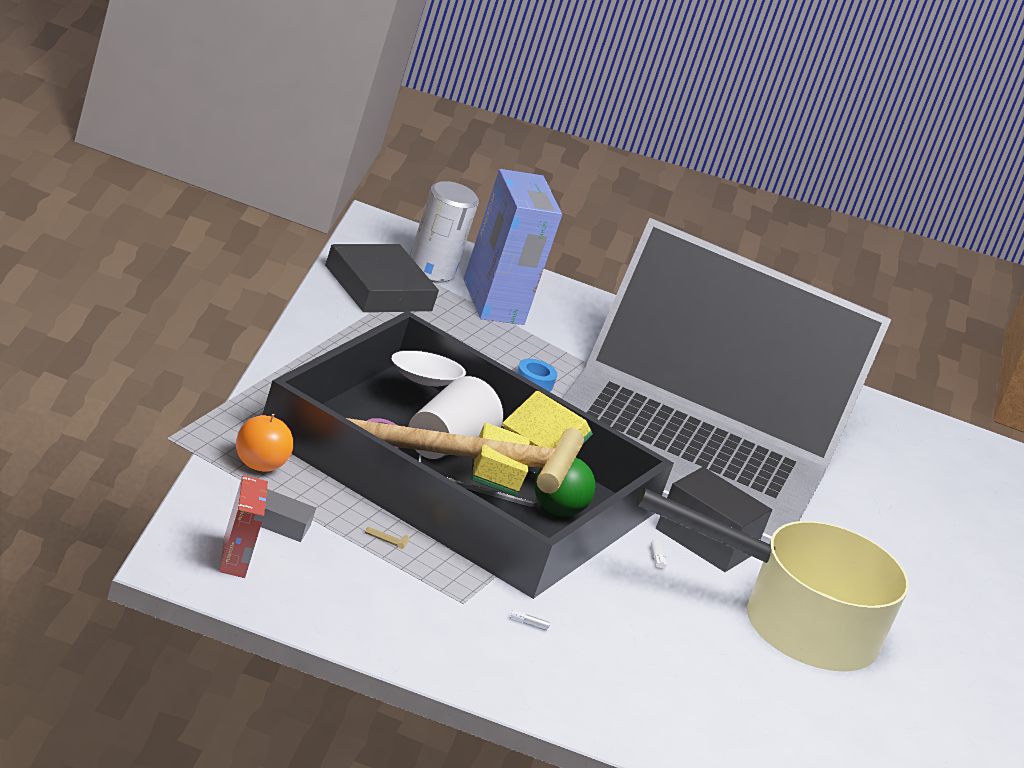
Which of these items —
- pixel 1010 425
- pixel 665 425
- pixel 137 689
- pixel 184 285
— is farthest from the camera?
pixel 1010 425

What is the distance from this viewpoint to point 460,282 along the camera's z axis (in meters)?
4.201

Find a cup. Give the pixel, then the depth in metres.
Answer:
[459, 410], 3.747 metres

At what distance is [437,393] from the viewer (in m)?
3.919

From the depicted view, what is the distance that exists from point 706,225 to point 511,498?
3.083 m

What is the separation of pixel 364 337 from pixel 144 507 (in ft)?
4.732

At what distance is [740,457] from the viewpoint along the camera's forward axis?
13.069 feet

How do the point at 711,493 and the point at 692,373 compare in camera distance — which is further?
the point at 692,373

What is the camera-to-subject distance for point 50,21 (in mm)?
6678

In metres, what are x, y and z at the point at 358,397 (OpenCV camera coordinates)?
(-0.189, 0.017, 3.853)

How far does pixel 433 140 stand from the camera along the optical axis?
6726 mm

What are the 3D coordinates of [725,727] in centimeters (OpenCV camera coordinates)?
(23.7, 38.1, 347.6)

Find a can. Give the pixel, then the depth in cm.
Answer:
[444,230], 413.5 cm

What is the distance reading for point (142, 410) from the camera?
5446 mm

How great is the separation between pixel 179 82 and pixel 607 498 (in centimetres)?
253.6

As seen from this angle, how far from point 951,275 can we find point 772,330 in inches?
115.52

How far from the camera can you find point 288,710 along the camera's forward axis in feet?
15.824

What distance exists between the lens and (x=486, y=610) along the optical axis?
3538 millimetres
